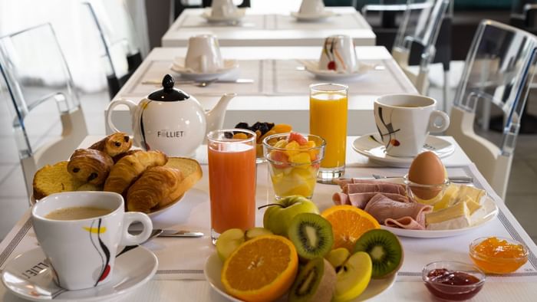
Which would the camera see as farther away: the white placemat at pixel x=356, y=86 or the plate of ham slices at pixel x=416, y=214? The white placemat sits farther back.
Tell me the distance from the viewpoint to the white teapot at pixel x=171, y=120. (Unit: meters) Close to 1.495 meters.
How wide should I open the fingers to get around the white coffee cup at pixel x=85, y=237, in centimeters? Somewhere near 12.1 centimeters.
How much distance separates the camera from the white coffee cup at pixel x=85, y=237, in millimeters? Roughly 1097 millimeters from the viewpoint.
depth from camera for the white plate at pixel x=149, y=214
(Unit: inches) It's about 50.0 inches away.
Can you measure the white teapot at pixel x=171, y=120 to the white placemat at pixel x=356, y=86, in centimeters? Somewhere around 61.4 centimeters.
